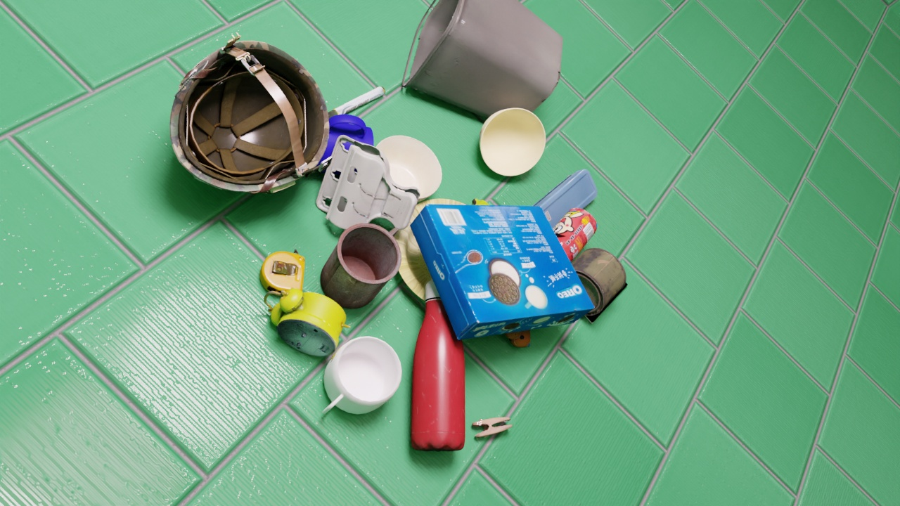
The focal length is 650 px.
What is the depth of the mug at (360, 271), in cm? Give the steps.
Edges: (385, 229), (334, 301)
True span across the view ≈ 12.5 cm
Span in pixels = √((385 − 334)² + (301 − 229)²) = 88 px
Depth = focal length × true span / span in pixels = 650 × 12.5 / 88 = 92.3 cm
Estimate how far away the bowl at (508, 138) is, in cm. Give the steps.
Edges: (512, 107), (512, 176)
True span across the view ≈ 12.2 cm
Span in pixels = 176 − 107 = 69 px
Depth = focal length × true span / span in pixels = 650 × 12.2 / 69 = 114.9 cm
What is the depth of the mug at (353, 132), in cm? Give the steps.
Edges: (318, 170), (370, 128)
True span across the view ≈ 10.2 cm
Span in pixels = √((370 − 318)² + (170 − 128)²) = 67 px
Depth = focal length × true span / span in pixels = 650 × 10.2 / 67 = 99.0 cm
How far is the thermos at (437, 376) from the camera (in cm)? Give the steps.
Edges: (431, 280), (431, 449)
True span across the view ≈ 23.6 cm
Span in pixels = 449 − 280 = 169 px
Depth = focal length × true span / span in pixels = 650 × 23.6 / 169 = 90.8 cm
